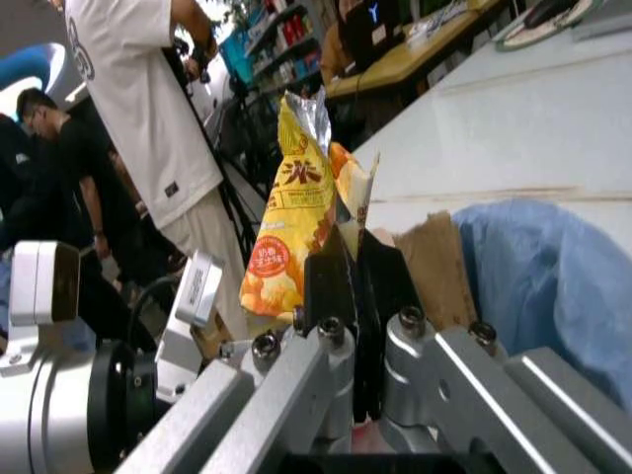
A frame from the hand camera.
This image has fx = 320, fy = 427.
[INFO] which farther the spot at <497, 53> vs the spot at <514, 78>: the spot at <497, 53>
[INFO] which farther the spot at <481, 184> vs the spot at <435, 149>: the spot at <435, 149>
[INFO] which farther the spot at <570, 101> vs the spot at <385, 77>: the spot at <385, 77>
[INFO] est. distance the spot at <234, 208> to the spot at <514, 78>: 1093 mm
[INFO] 3D dist the spot at <385, 77> to the spot at <481, 184>: 1097 mm
[INFO] point-to-point distance the spot at <435, 149>–the spot at <570, 101>: 208 mm
[INFO] depth at the spot at <234, 208>: 1416 mm
